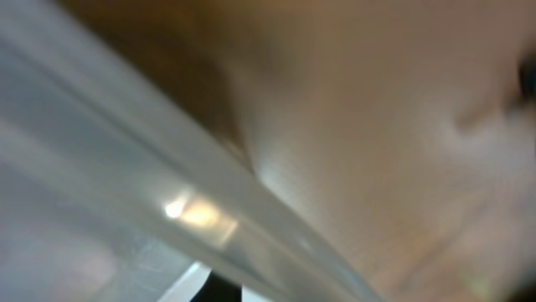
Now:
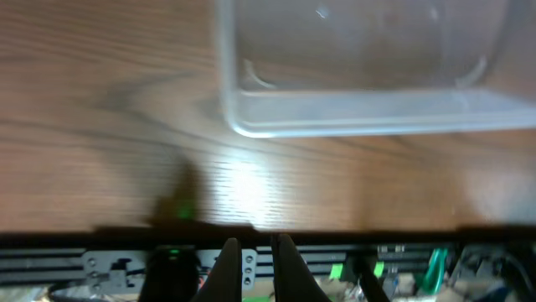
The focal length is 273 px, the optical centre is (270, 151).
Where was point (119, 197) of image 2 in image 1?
out of view
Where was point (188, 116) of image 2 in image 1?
out of view
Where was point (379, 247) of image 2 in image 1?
out of view
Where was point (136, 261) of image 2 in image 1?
out of view
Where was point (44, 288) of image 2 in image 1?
out of view
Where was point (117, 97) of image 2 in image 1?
out of view
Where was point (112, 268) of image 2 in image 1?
out of view
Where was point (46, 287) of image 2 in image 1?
out of view
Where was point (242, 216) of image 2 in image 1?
out of view
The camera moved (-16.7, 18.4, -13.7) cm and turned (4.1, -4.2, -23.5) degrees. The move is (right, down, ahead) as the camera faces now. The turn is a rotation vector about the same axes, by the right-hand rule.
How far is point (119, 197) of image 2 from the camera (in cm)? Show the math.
In image 1: out of view, so can't triangulate
Estimated depth ≈ 31.5 cm
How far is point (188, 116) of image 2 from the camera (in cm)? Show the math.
In image 1: out of view, so can't triangulate
Estimated depth ≈ 29.0 cm
